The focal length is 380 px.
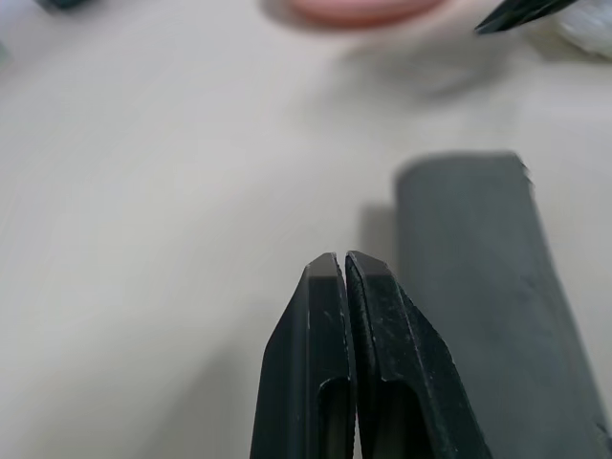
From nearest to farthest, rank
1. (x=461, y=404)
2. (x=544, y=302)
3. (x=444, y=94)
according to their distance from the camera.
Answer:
(x=461, y=404) → (x=544, y=302) → (x=444, y=94)

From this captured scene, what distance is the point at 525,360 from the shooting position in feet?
0.343

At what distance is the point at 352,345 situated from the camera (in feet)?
0.211

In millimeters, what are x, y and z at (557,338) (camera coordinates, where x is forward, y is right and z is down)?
(109, 73, 31)

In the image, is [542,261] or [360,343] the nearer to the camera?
[360,343]

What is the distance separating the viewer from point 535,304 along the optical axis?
0.115 m

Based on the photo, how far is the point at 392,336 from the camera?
0.211ft

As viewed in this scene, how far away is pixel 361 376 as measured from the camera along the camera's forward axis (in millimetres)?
64

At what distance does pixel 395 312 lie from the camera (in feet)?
0.226

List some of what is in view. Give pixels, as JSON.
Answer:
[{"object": "case", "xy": [488, 288]}]

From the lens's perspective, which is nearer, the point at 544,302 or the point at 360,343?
the point at 360,343

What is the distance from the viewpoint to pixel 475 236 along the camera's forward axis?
0.435ft

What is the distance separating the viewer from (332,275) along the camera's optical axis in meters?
0.079

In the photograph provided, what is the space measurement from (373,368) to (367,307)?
12mm

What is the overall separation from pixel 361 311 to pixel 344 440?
0.022 meters

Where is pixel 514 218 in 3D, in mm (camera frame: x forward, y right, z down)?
(135, 75, -5)

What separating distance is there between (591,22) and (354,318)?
27.4 cm

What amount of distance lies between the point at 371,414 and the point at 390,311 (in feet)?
0.058
